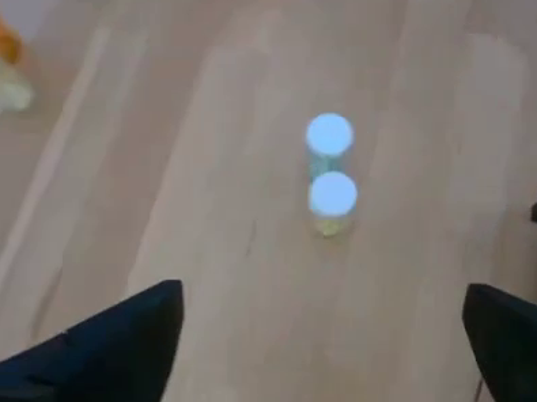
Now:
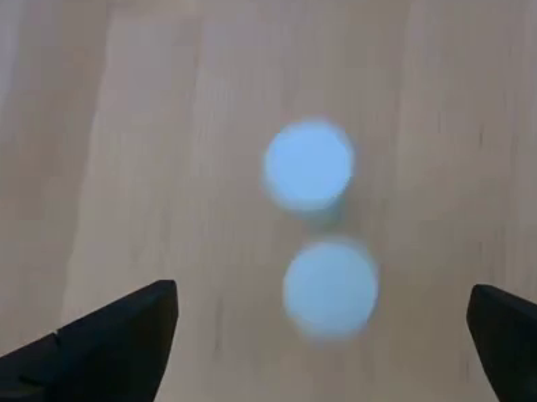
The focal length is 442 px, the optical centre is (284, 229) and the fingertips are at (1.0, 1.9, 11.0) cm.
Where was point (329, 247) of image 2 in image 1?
[336, 173]
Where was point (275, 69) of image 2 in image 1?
[311, 85]
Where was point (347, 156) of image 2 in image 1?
[350, 133]
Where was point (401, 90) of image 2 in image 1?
[384, 109]
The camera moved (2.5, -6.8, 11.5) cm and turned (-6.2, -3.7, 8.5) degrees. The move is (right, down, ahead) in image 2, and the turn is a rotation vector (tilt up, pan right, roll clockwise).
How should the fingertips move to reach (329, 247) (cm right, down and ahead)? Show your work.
In image 1: (336, 173)
Lens distortion: small
With the camera's turn undone = (336, 173) rotated by (6.2, 3.7, -8.5) degrees = (354, 113)
Disparity in y = 113 − 247 = -134 px
Pixels from centre = 113 − 229 = -116 px
Depth = (focal length × move down − pixels from centre × move ahead) / disparity = (442 × (-6.8) − (-116) × 11.5) / (-134) = (-3005.6 − (-1334)) / (-134) = -1671.6 / (-134) = 12.5 cm
Right of the camera = (x − centre x) × depth / focal length = (329 − 284) × 12.5 / 442 = 1.3 cm
Down from the camera = (y − centre y) × depth / focal length = (247 − 229) × 12.5 / 442 = 0.5 cm
Offset = (right, down, depth) − fingertips = (1.3, 0.5, 12.5) − (1.0, 1.9, 11.0) = (0.3, -1.4, 1.5) cm
Would closing now pinch that exact spot? no
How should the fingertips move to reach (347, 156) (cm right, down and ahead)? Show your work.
In image 1: (350, 133)
Lens distortion: small
With the camera's turn undone = (350, 133) rotated by (6.2, 3.7, -8.5) degrees = (363, 69)
Disparity in y = 69 − 156 = -87 px
Pixels from centre = 69 − 229 = -160 px
Depth = (focal length × move down − pixels from centre × move ahead) / disparity = (442 × (-6.8) − (-160) × 11.5) / (-87) = (-3005.6 − (-1840)) / (-87) = -1165.6 / (-87) = 13.4 cm
Right of the camera = (x − centre x) × depth / focal length = (347 − 284) × 13.4 / 442 = 1.9 cm
Down from the camera = (y − centre y) × depth / focal length = (156 − 229) × 13.4 / 442 = -2.2 cm
Offset = (right, down, depth) − fingertips = (1.9, -2.2, 13.4) − (1.0, 1.9, 11.0) = (0.9, -4.1, 2.4) cm
Would closing now pinch that exact spot? no
